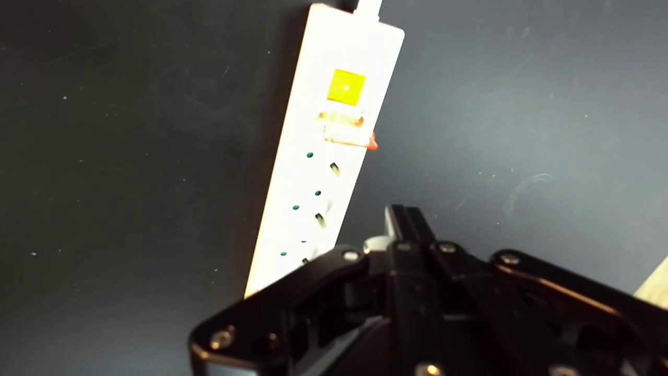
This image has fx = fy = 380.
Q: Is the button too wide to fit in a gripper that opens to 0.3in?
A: yes
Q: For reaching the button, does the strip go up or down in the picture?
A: up
